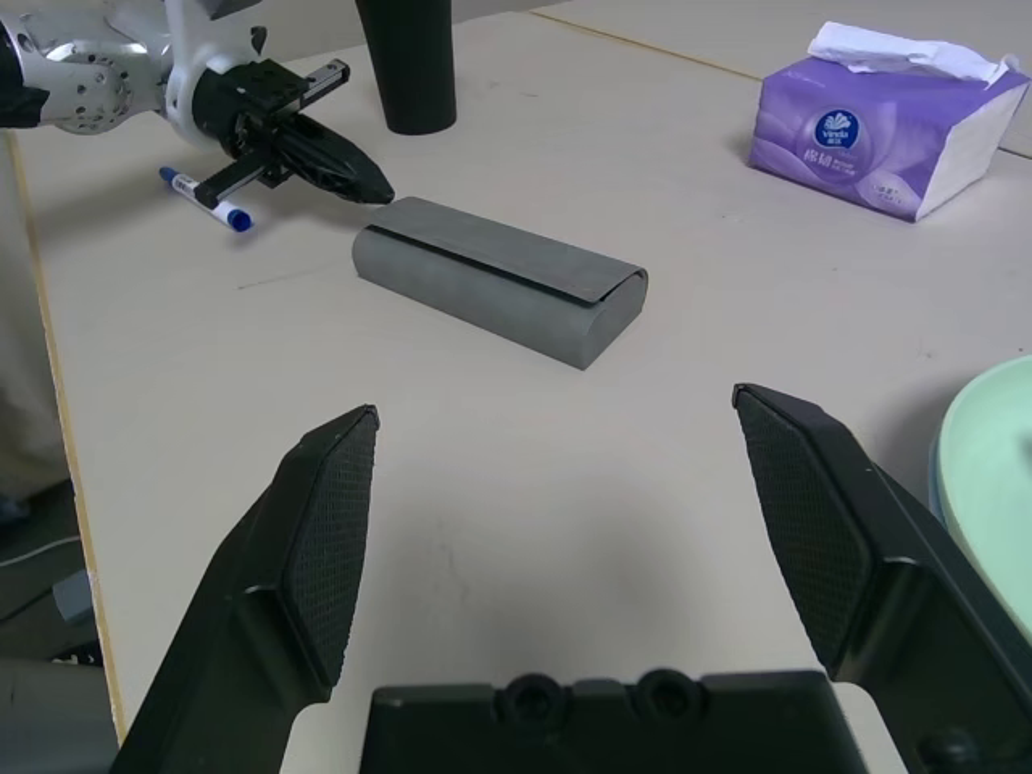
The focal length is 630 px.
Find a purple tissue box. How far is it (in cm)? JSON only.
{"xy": [887, 123], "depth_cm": 36.0}
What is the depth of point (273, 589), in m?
0.079
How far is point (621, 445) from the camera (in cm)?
26.1
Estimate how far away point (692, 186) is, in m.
0.432
